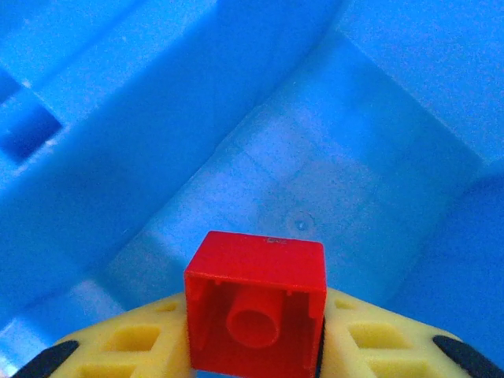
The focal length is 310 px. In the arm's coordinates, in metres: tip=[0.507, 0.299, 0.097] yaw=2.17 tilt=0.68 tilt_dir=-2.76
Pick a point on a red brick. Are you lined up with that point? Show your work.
Red brick: at (256, 291)
Spot straight below the gripper: (253, 306)
Gap right in the image ≈ -0.003 m
Gap up in the image ≈ 0.006 m
Image right, in the arm's axes = (cos(yaw), sin(yaw)) = (cos(2.17), sin(2.17)) = (-0.564, 0.826)
Image up, in the arm's axes = (-sin(yaw), cos(yaw)) = (-0.826, -0.564)
Move = gap right × image right + gap up × image up = -0.003 × (-0.564, 0.826) + 0.006 × (-0.826, -0.564) = (-0.003, -0.006) m
Goal = tip + move = (0.507, 0.299) + (-0.003, -0.006) = (0.504, 0.293) m
Length of the move = √((-0.003)² + (-0.006)²) = 0.007 m
Lined up (within 0.02 m)? 0.007 < 0.02, so yes
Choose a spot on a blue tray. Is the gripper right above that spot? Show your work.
Blue tray: at (370, 142)
Spot straight below the gripper: (253, 306)
Gap right in the image ≈ 0.083 m
Gap up in the image ≈ 0.079 m
Image right, in the arm's axes = (cos(yaw), sin(yaw)) = (cos(2.17), sin(2.17)) = (-0.564, 0.826)
Image up, in the arm's axes = (-sin(yaw), cos(yaw)) = (-0.826, -0.564)
Move = gap right × image right + gap up × image up = 0.083 × (-0.564, 0.826) + 0.079 × (-0.826, -0.564) = (-0.112, 0.024) m
Goal = tip + move = (0.507, 0.299) + (-0.112, 0.024) = (0.395, 0.323) m
Length of the move = √((-0.112)² + 0.024²) = 0.115 m
Lined up (within 0.02 m)? 0.115 ≥ 0.02, so no
